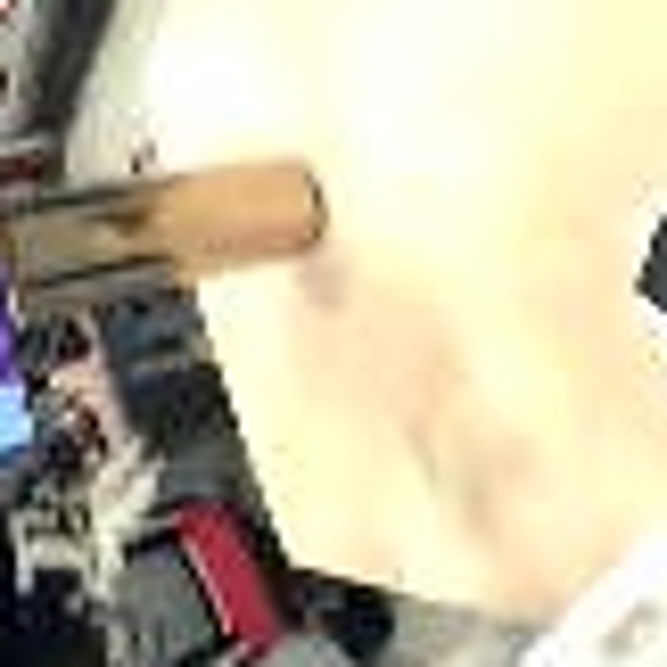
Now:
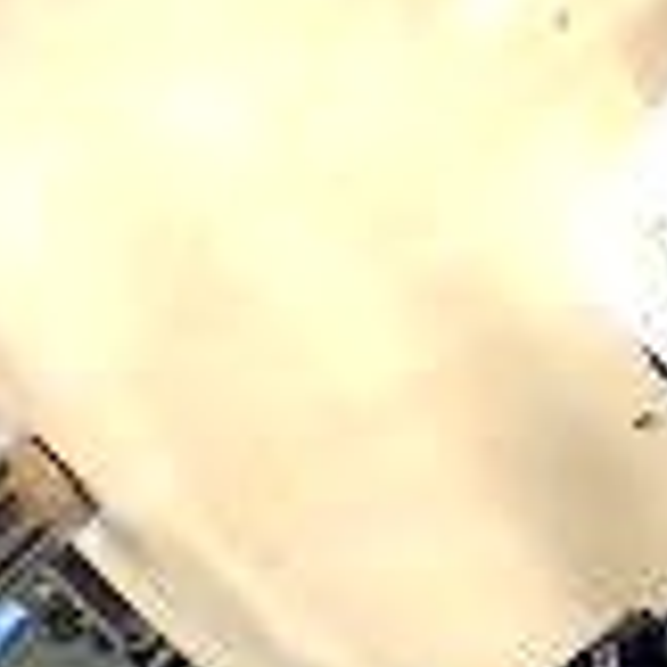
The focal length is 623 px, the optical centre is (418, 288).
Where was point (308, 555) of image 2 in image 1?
[623, 236]
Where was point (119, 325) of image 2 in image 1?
[554, 26]
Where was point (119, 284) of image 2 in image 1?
out of view
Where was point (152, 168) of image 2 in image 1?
out of view
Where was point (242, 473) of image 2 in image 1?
[605, 154]
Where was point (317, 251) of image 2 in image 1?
out of view
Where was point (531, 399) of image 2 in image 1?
out of view
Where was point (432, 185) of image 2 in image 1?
out of view
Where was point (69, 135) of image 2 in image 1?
out of view
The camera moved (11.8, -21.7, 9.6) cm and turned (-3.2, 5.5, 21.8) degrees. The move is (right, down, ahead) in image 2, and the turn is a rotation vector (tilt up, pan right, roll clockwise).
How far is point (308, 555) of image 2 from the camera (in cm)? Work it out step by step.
In image 1: (623, 236)
Lens distortion: too large to triangulate
Estimated depth ≈ 28.1 cm
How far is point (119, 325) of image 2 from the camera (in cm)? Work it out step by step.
In image 1: (554, 26)
Lens distortion: too large to triangulate
Estimated depth ≈ 27.1 cm
